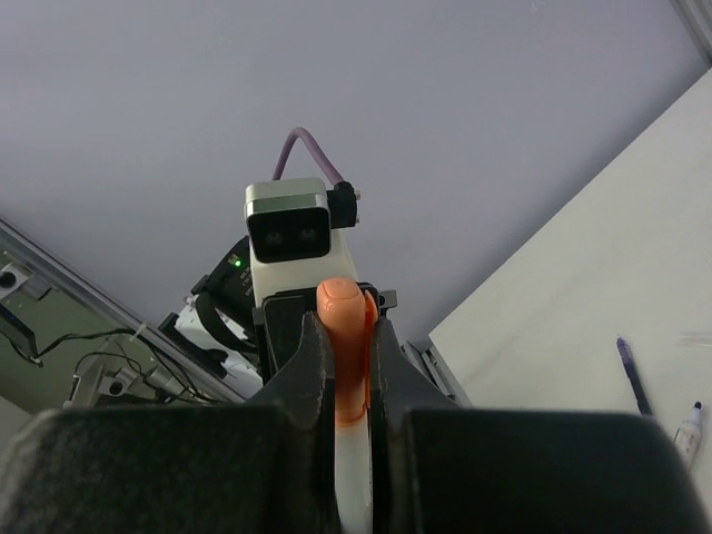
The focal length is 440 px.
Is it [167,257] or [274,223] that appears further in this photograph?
[167,257]

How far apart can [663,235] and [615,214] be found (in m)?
0.10

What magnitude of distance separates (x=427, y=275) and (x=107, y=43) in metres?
0.61

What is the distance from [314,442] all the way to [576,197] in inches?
30.96

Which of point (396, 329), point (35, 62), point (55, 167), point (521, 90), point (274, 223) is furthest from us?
point (396, 329)

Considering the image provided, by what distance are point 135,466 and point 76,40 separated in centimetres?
75.8

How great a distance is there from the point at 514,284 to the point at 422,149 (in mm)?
266

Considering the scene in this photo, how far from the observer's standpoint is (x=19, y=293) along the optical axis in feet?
2.15

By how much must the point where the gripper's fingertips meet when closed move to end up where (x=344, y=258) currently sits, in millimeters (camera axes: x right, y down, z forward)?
(-7, -27, 99)

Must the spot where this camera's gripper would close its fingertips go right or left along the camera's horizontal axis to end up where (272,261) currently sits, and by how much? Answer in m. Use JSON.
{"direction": "left", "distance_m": 0.047}

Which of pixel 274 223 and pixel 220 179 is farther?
pixel 220 179

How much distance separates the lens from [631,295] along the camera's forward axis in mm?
510

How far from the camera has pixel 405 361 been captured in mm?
103

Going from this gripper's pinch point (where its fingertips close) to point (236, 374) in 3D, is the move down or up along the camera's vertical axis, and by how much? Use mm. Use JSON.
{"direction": "down", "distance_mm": 115}

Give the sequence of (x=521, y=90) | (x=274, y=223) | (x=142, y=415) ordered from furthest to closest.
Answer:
(x=521, y=90) > (x=274, y=223) > (x=142, y=415)

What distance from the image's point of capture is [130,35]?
1.984 feet

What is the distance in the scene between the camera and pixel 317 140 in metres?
0.69

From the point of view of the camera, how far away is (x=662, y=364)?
42.6cm

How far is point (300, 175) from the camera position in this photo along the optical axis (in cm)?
70.2

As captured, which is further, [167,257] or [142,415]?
[167,257]

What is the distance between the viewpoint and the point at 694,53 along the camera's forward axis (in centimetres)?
72.6

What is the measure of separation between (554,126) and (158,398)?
2.841ft

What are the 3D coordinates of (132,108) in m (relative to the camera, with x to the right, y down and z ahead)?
(-0.335, -0.240, 0.635)

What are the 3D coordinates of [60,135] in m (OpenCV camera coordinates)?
(-0.440, -0.200, 0.632)

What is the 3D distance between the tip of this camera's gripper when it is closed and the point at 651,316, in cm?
45.6

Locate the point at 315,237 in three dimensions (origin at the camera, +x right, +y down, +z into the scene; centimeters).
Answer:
(-2.4, -1.8, 23.2)

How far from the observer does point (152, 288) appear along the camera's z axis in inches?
28.66
